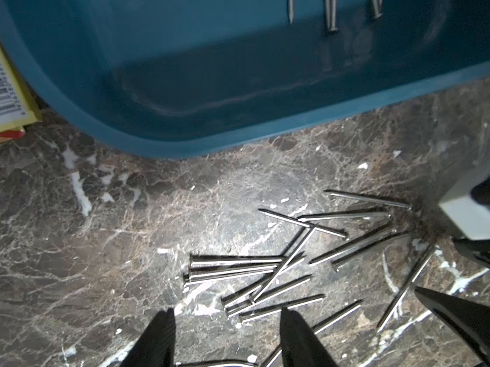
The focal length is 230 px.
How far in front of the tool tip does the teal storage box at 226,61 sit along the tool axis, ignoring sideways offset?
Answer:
Approx. 9 cm.
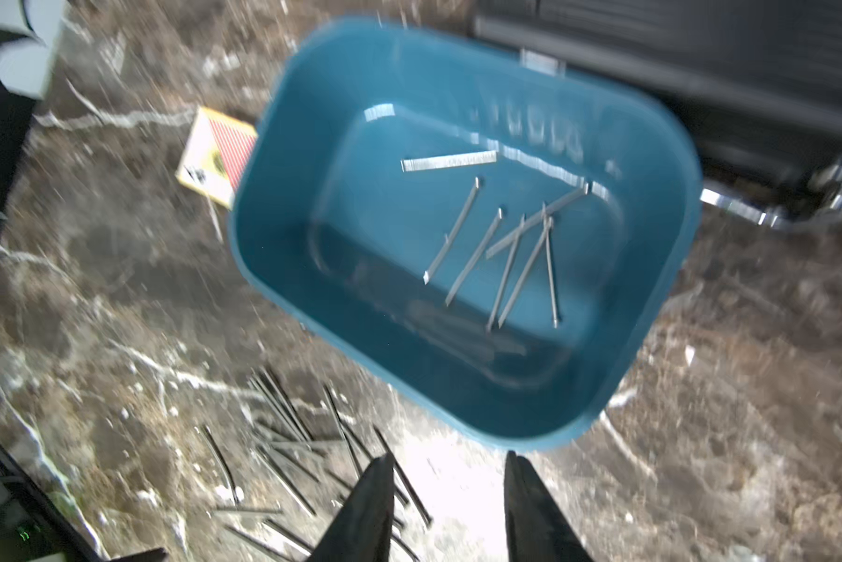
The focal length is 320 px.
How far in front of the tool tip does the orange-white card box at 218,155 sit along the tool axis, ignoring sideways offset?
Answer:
Approx. 23 cm.
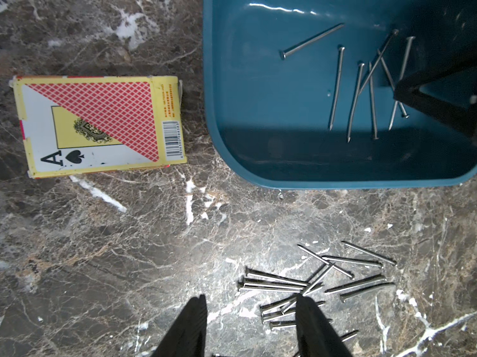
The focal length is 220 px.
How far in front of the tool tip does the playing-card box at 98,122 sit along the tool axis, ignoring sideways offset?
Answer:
Approx. 10 cm.
